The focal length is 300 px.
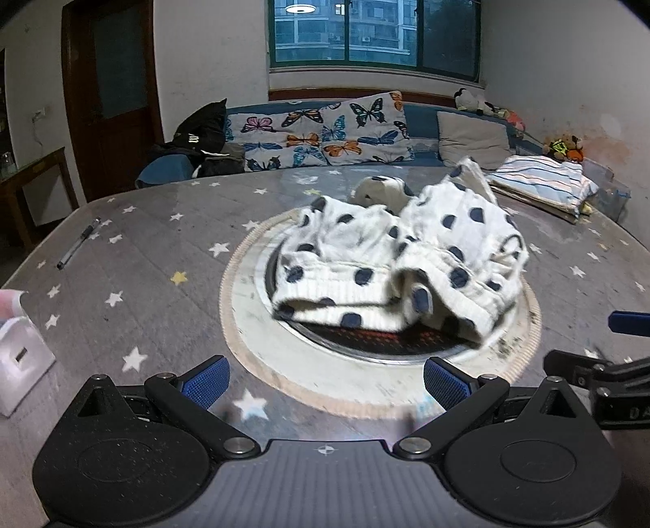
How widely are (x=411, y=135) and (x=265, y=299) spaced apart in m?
1.99

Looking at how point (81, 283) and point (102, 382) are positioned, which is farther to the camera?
point (81, 283)

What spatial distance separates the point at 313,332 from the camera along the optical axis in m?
0.23

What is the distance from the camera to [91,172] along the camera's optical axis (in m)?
1.81

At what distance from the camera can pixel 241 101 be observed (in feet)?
5.66

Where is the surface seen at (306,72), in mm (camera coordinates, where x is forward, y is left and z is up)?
(2055, 177, 1783)

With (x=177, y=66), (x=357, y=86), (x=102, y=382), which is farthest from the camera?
(x=357, y=86)

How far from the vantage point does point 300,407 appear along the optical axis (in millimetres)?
177

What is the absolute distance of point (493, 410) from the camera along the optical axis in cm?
7.7

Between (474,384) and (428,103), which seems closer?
(474,384)

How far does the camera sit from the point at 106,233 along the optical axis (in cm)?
37.9

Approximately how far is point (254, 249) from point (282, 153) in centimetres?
150.5

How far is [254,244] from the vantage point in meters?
0.33

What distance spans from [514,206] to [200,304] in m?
0.49

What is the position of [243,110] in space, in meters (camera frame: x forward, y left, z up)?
(1.651, 0.542, 1.130)

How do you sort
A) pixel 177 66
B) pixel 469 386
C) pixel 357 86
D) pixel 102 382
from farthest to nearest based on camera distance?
pixel 357 86, pixel 177 66, pixel 469 386, pixel 102 382

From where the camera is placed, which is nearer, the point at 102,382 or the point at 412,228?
the point at 102,382

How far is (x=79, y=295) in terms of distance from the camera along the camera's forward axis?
10.21 inches

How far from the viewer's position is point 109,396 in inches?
2.74

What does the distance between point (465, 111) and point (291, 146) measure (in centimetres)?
139.1

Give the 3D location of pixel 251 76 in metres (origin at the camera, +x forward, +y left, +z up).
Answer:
(1.626, 0.515, 1.411)

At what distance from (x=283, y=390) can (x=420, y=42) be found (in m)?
3.19

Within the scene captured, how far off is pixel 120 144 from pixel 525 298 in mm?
2661
